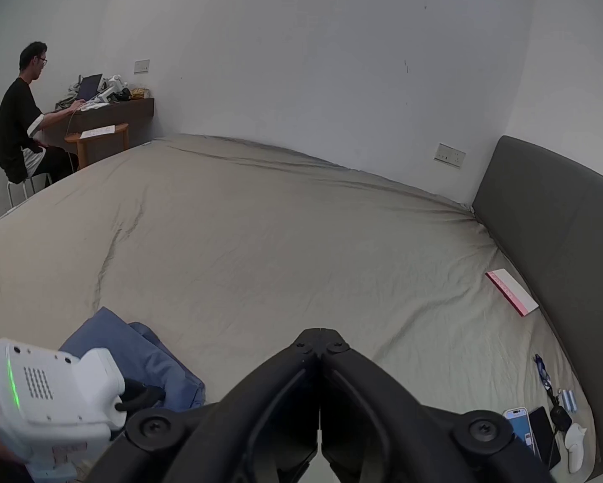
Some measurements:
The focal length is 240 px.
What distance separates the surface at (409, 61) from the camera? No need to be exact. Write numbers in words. ninety-one centimetres
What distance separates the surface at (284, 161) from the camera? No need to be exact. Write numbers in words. one hundred eighteen centimetres
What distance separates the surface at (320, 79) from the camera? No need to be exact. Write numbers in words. one hundred eight centimetres
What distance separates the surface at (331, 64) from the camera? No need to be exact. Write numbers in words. one hundred three centimetres
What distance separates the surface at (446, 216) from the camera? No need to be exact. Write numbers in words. one hundred one centimetres
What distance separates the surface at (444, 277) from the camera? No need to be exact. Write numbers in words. sixty-one centimetres
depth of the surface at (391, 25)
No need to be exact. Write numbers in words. eighty-three centimetres
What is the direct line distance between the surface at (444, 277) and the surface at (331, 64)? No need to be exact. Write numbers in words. one hundred sixteen centimetres
